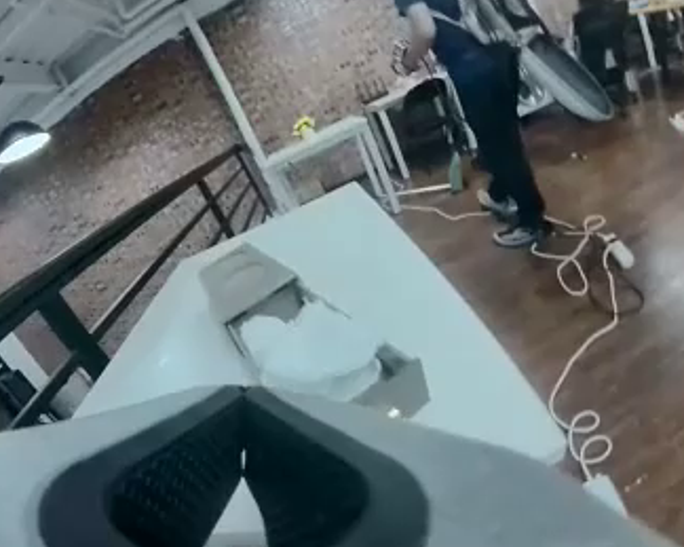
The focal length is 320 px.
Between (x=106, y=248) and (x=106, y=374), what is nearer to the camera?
(x=106, y=374)

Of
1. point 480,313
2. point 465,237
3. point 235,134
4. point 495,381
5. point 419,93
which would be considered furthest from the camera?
point 235,134

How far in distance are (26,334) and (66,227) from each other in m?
2.201

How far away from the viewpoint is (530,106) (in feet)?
9.260

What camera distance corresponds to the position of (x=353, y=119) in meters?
2.276

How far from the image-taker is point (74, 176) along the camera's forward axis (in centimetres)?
277.0

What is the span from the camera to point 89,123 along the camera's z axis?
100.12 inches

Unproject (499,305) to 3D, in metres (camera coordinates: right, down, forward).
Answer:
(0.686, 0.146, 1.419)

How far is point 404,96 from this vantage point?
8.267 feet

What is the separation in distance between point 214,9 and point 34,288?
319.7 centimetres

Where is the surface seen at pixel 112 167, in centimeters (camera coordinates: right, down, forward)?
(-254.9, -116.5, 284.1)

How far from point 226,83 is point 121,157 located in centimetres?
151.0

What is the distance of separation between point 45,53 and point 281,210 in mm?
3113

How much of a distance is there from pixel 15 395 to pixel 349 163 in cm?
584.5

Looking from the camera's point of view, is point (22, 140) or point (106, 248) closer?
point (106, 248)

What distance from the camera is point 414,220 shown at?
7.598 feet

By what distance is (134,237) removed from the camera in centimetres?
326.8

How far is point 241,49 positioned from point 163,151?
4.522 feet

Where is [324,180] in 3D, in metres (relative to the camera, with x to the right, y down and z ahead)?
(-0.167, -0.987, 3.347)

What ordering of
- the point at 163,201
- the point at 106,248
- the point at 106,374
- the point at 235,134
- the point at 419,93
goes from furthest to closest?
the point at 235,134 > the point at 419,93 > the point at 163,201 > the point at 106,248 > the point at 106,374

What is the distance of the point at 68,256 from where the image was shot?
0.623 meters

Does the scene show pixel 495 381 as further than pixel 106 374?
No

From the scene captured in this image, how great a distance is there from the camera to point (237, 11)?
7.788ft
